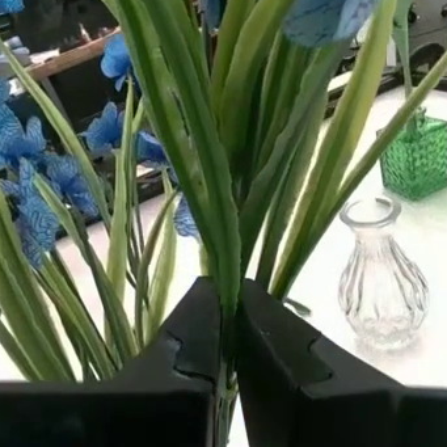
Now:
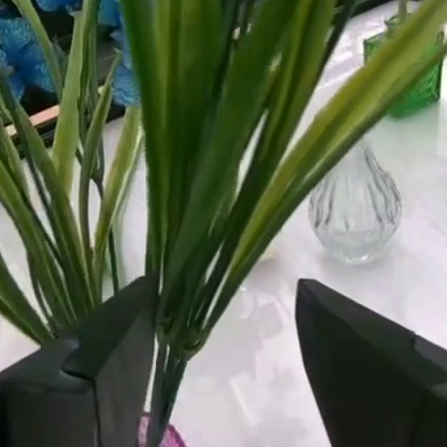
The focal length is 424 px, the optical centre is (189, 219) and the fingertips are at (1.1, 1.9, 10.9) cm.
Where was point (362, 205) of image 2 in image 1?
[390, 293]
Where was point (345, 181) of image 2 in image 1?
[372, 271]
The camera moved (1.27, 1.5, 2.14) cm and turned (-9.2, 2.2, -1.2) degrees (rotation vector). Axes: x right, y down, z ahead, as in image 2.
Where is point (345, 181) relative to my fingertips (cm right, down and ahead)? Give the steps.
Same point in image 1: (372, 271)
Lens distortion: small
Corrected for the turn = (372, 271) rotated by (9.2, -2.2, 1.2) degrees = (351, 206)
Parallax in y = 206 - 181 = 25 px
Pixels from centre = 206 - 219 = -13 px
Depth = (focal length * move down - pixels from centre * move ahead) / parallax = (424 * 1.5 - (-13) * 2.14) / 25 = (636 - (-27.82)) / 25 = 663.82 / 25 = 26.6 cm
Right of the camera = (x - centre x) * depth / focal length = (345 - 189) * 26.6 / 424 = 9.8 cm
Down from the camera = (y - centre y) * depth / focal length = (181 - 219) * 26.6 / 424 = -2.4 cm
From the fingertips = (right, down, depth) - fingertips = (9.8, -2.4, 26.6) - (1.1, 1.9, 10.9) = (8.7, -4.3, 15.7) cm
Would the fingertips close on that exact spot? no
